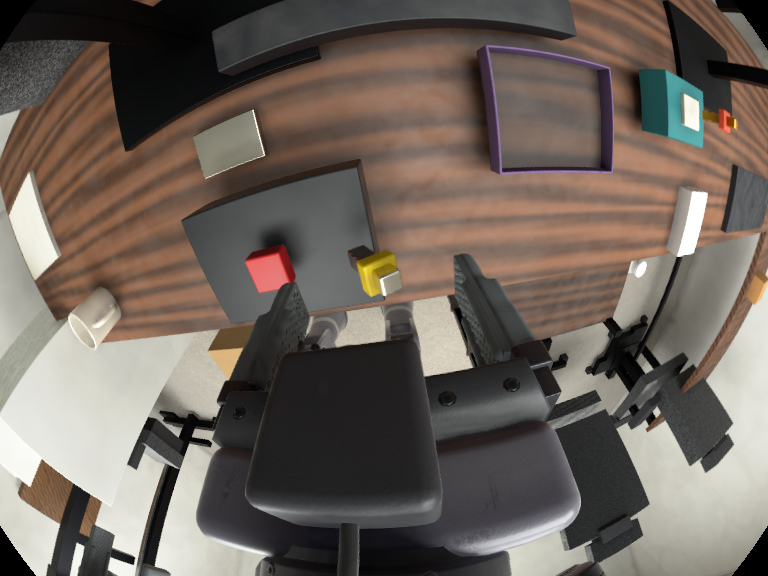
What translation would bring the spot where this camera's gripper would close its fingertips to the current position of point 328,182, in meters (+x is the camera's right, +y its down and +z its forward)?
(-0.040, -0.083, 0.042)

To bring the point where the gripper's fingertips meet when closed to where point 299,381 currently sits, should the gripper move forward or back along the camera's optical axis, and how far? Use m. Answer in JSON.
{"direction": "back", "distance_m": 0.109}

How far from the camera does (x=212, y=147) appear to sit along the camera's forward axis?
23.0 centimetres

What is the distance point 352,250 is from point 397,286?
52 mm

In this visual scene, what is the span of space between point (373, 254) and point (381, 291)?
1.07 inches

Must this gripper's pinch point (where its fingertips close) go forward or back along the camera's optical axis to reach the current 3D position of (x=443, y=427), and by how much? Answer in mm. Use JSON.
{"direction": "back", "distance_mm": 100}

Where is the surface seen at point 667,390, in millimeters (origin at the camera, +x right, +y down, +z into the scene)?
(1747, 631, 928)

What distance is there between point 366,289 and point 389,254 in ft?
0.091

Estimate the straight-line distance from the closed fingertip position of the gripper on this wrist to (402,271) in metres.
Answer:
0.184

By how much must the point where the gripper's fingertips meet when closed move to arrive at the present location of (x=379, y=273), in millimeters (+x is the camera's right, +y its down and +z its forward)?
(1, -9, 7)

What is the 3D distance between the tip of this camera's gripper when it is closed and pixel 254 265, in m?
0.116

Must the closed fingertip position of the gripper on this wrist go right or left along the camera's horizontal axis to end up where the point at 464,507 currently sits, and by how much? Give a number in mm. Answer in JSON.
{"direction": "right", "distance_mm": 20}

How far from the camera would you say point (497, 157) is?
0.224m

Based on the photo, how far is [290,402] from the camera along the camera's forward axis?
0.046 meters

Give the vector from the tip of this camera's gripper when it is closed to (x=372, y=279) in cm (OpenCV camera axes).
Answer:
(-0.3, -0.6, 1.6)

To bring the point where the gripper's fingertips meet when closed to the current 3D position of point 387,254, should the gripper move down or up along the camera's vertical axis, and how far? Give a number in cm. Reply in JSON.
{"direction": "up", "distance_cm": 2.2}

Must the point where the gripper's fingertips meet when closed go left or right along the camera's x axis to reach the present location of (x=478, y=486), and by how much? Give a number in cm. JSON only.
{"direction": "right", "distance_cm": 2.4}

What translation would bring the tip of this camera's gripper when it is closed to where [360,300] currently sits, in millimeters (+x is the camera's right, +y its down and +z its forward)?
(-19, 12, 105)

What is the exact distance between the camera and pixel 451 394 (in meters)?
0.065

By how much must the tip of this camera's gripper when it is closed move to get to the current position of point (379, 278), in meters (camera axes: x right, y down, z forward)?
(0.001, -0.006, 0.005)
